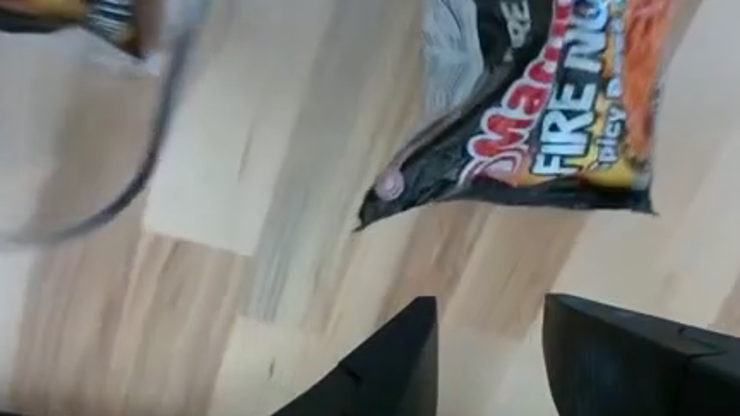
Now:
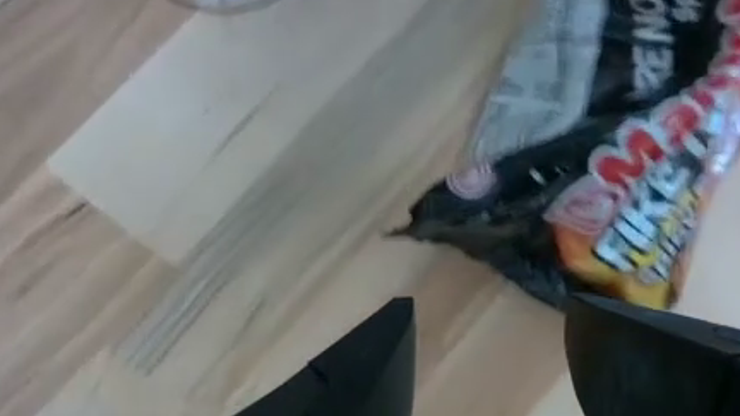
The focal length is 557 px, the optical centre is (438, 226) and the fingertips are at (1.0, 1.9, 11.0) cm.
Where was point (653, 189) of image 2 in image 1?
[565, 110]
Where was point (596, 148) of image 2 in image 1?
[484, 113]
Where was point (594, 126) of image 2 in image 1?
[484, 90]
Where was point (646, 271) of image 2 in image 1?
[594, 165]
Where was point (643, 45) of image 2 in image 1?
[506, 1]
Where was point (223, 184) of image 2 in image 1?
[254, 193]
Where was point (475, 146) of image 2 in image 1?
[424, 102]
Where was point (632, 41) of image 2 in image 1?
out of view
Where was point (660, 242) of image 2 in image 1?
[595, 142]
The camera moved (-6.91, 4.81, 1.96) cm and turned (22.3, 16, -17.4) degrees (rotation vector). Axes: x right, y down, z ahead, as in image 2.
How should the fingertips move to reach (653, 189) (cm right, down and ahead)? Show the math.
Same point in image 1: (565, 110)
Lens distortion: small
Corrected for the turn = (565, 110) rotated by (-22.3, -16, 17.4) degrees = (403, 347)
Parallax in x = 403 - 653 = -250 px
Pixels from centre = 403 - 438 = -35 px
Depth = (focal length * move right - pixels from centre * move ahead) / parallax = (557 * (-6.91) - (-35) * 1.96) / (-250) = (-3848.87 - (-68.6)) / (-250) = -3780.27 / (-250) = 15.1 cm
Right of the camera = (x - centre x) * depth / focal length = (653 - 438) * 15.1 / 557 = 5.8 cm
Down from the camera = (y - centre y) * depth / focal length = (189 - 226) * 15.1 / 557 = -1.0 cm
From the fingertips = (right, down, depth) - fingertips = (5.8, -1.0, 15.1) - (1.0, 1.9, 11.0) = (4.8, -2.9, 4.1) cm
Would the fingertips close on that exact spot? no
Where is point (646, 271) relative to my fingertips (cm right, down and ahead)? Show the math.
Same point in image 1: (594, 165)
Lens distortion: small
Corrected for the turn = (594, 165) rotated by (-22.3, -16, 17.4) degrees = (416, 409)
Parallax in x = 416 - 646 = -230 px
Pixels from centre = 416 - 438 = -22 px
Depth = (focal length * move right - pixels from centre * move ahead) / parallax = (557 * (-6.91) - (-22) * 1.96) / (-230) = (-3848.87 - (-43.12)) / (-230) = -3805.75 / (-230) = 16.5 cm
Right of the camera = (x - centre x) * depth / focal length = (646 - 438) * 16.5 / 557 = 6.2 cm
Down from the camera = (y - centre y) * depth / focal length = (271 - 226) * 16.5 / 557 = 1.3 cm
From the fingertips = (right, down, depth) - fingertips = (6.2, 1.3, 16.5) - (1.0, 1.9, 11.0) = (5.2, -0.6, 5.5) cm
Would the fingertips close on that exact spot? no
